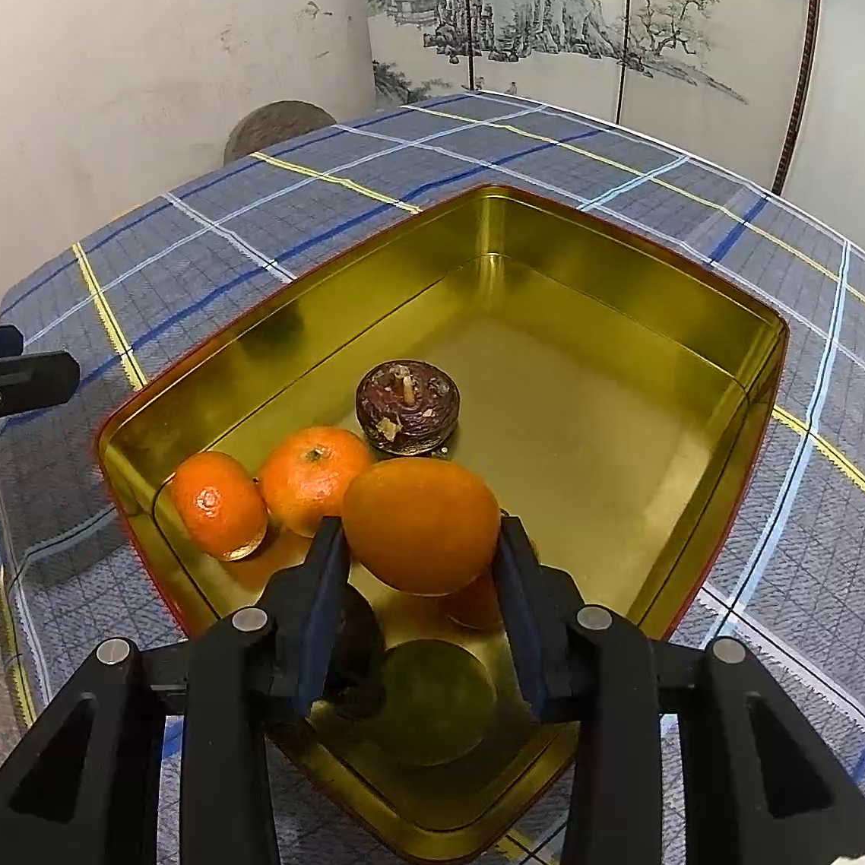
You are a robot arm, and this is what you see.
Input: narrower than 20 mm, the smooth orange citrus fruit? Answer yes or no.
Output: no
